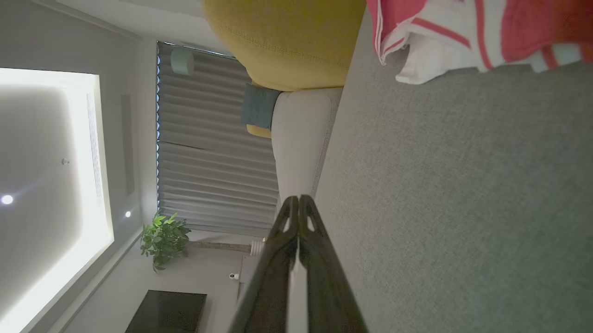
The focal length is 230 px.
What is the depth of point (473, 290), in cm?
12.4
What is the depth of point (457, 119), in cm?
14.5
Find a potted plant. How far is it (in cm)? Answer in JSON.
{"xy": [165, 238], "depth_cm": 326.0}
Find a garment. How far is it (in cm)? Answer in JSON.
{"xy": [468, 32], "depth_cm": 10.8}
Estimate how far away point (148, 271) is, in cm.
316.2
